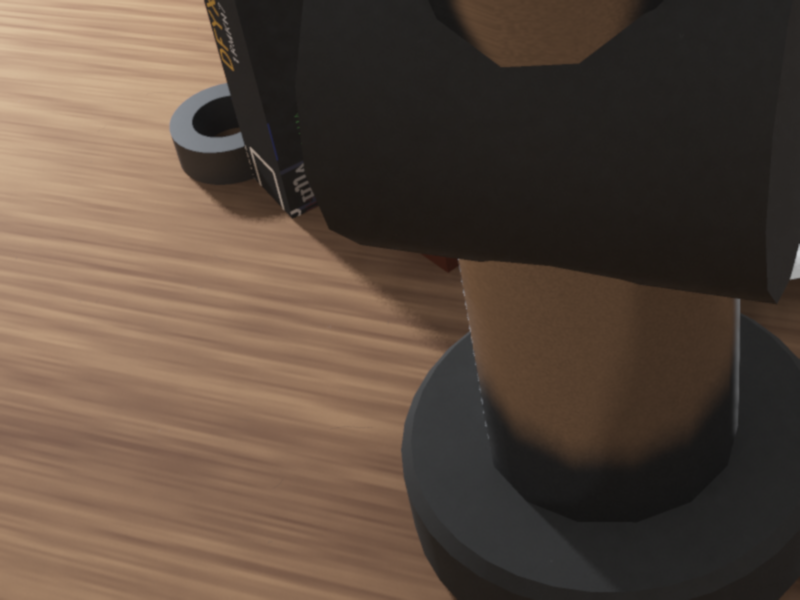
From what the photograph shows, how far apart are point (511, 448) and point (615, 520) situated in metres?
0.040

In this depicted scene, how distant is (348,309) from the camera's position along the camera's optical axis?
0.602 metres

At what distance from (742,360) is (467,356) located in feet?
0.313

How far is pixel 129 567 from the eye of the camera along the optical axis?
1.717 ft

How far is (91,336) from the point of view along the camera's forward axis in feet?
2.014

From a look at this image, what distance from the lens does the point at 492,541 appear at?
0.465 m

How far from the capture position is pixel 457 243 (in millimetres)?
384

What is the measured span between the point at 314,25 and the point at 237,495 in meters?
0.228

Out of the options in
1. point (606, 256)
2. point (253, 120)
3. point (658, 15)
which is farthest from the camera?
point (253, 120)

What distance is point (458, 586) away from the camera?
18.85 inches

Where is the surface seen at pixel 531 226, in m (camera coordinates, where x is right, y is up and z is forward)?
(0.033, 0.018, 0.367)

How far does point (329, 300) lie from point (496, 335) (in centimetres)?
19.1

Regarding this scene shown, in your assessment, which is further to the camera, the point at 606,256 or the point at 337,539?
the point at 337,539

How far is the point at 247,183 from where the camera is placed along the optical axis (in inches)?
26.47

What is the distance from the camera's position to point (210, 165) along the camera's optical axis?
0.667 meters

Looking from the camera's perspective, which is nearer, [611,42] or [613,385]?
[611,42]

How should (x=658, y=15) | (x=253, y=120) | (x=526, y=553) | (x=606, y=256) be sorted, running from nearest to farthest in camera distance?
(x=658, y=15), (x=606, y=256), (x=526, y=553), (x=253, y=120)

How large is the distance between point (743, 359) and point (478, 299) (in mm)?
125

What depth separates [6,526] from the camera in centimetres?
54.6

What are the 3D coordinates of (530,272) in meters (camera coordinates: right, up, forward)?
(0.035, 0.007, 0.395)

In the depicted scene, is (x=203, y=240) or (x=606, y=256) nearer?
(x=606, y=256)

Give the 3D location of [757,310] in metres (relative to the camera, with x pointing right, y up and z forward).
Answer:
(0.138, -0.004, 0.567)

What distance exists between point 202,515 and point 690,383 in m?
0.198
